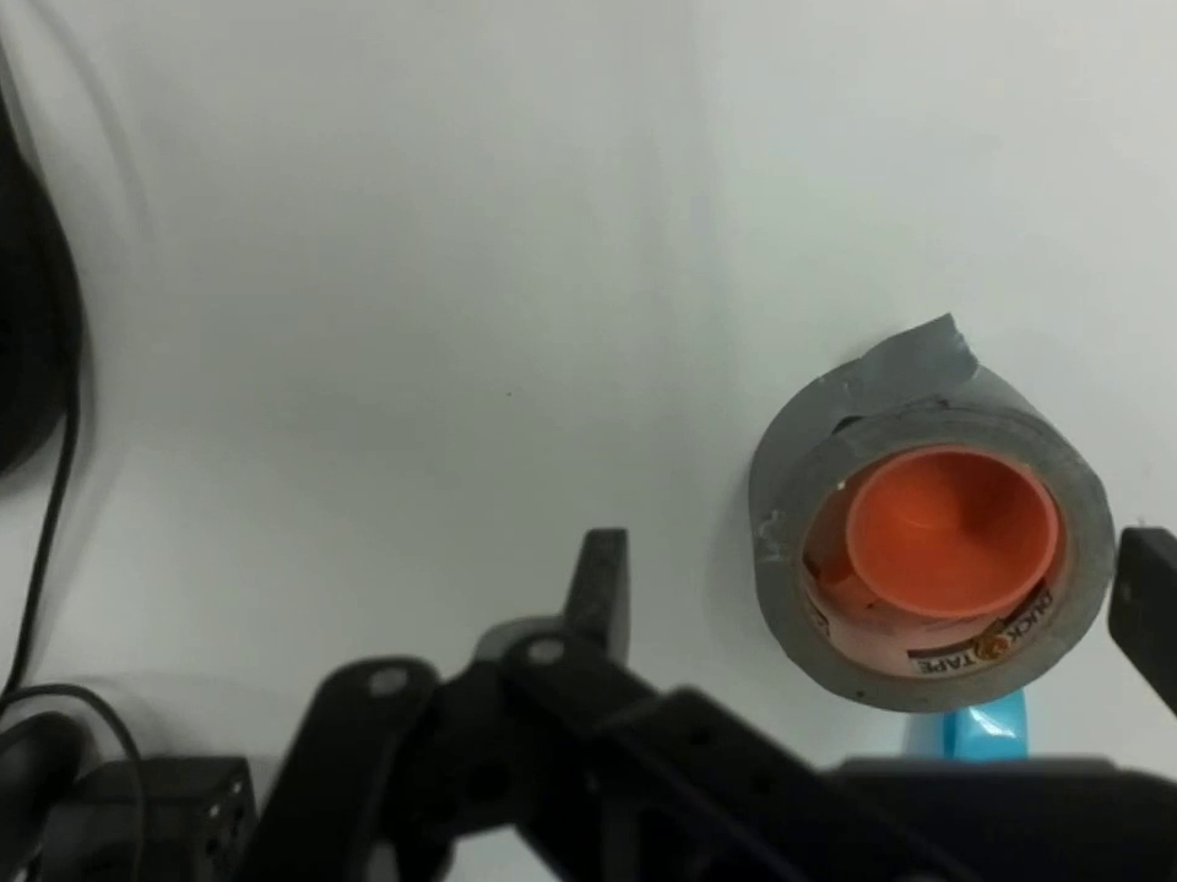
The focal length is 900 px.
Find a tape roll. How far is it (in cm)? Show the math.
Position in the image: (911, 651)
Endpoints: (790, 402), (1043, 672)
Size in the image = √((1043 - 790)² + (672 - 402)²) = 370 px
Actual size ≈ 11.0 cm
Distance from the camera = focal length · actual size / size in the image = 900 · 11.0 / 370 = 26.8 cm
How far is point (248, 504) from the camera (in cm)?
31.0
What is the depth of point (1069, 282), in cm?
27.9
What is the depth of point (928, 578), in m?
0.277
